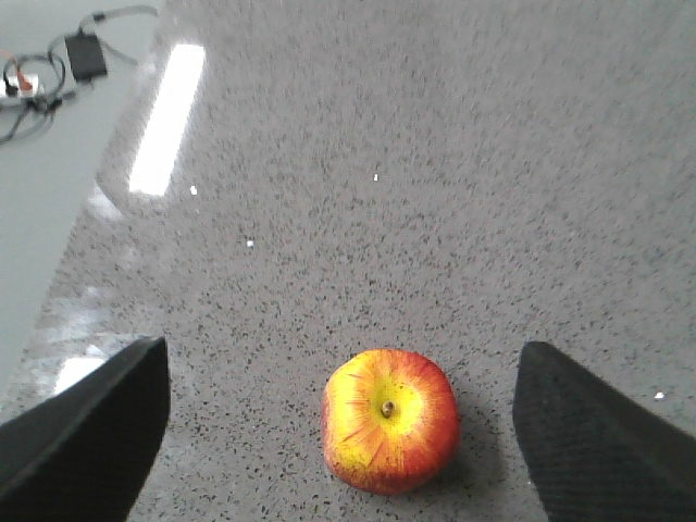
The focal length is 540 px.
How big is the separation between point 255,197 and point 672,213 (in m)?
0.312

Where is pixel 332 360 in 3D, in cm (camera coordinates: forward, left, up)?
(33.6, 0.9, -7.3)

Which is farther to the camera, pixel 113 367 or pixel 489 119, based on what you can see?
pixel 489 119

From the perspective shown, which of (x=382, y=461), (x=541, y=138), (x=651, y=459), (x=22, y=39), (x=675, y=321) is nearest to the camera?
(x=651, y=459)

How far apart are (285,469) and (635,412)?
0.251 metres

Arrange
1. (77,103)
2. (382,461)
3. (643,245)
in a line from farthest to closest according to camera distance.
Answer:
(77,103), (643,245), (382,461)

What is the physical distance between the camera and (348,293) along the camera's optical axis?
362mm

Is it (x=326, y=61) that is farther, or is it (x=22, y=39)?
(x=22, y=39)

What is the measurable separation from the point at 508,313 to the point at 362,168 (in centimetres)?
15.7

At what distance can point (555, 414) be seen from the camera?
9.6 centimetres

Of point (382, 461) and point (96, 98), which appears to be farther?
point (96, 98)

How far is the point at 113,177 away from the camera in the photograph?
1.358 feet

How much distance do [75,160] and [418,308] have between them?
1472 mm

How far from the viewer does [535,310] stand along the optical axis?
0.356 meters

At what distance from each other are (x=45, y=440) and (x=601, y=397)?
0.280 feet

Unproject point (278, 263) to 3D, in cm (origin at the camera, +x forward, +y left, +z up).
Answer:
(37.4, 4.7, -1.3)

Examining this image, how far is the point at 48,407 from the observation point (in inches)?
3.39

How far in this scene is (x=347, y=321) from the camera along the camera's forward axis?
35.0 cm

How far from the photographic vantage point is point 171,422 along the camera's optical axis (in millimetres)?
314

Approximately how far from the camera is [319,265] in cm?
37.3

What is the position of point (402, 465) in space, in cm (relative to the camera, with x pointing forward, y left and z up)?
(24.4, -2.6, -10.0)

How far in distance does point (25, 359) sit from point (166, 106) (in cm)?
23.0

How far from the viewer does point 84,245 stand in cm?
38.0
